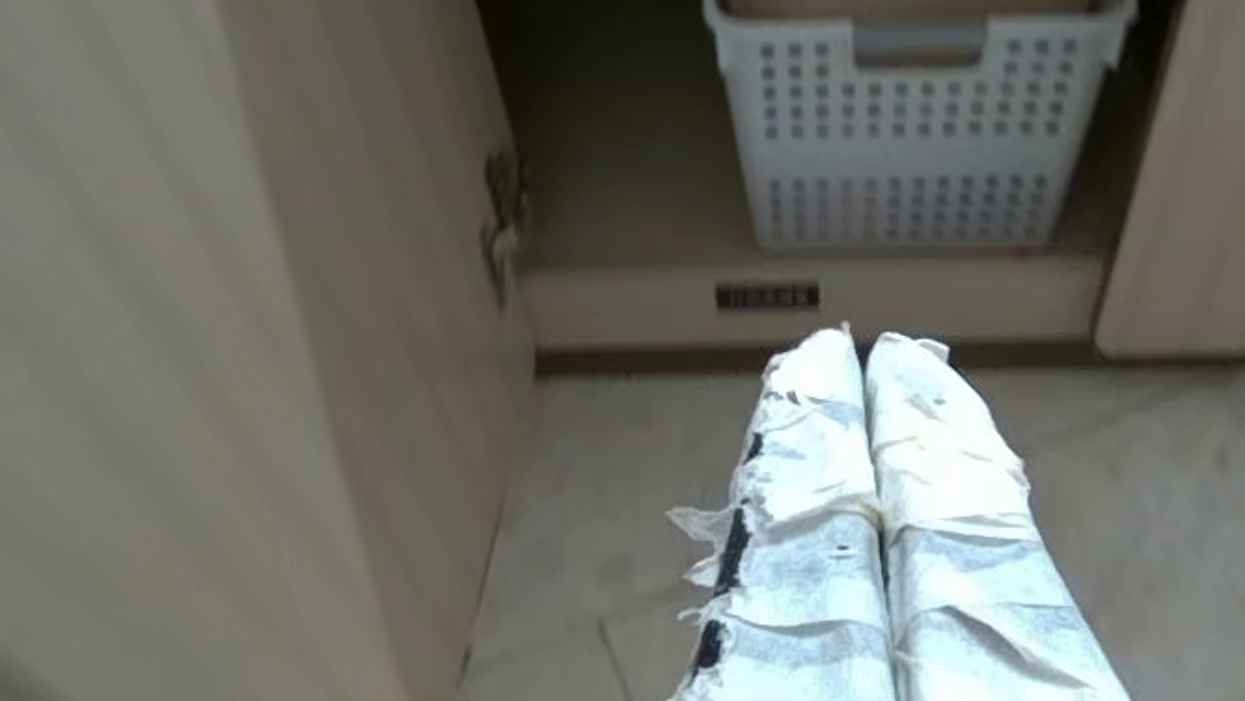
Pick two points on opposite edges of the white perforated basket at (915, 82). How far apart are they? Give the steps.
Physical size ≈ 24.6 cm
Edges: (734, 124), (1125, 35)
Apparent size = √((1125 − 734)² + (124 − 35)²) = 401 px
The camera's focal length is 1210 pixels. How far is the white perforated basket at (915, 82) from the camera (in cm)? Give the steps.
Depth = focal length × physical size / apparent size = 1210 × 24.6 / 401 = 74.2 cm
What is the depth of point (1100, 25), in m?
0.706
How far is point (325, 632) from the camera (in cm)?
56.1
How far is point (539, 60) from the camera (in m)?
1.019
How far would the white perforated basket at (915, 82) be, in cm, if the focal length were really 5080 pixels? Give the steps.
Depth = focal length × physical size / apparent size = 5080 × 24.6 / 401 = 311.6 cm
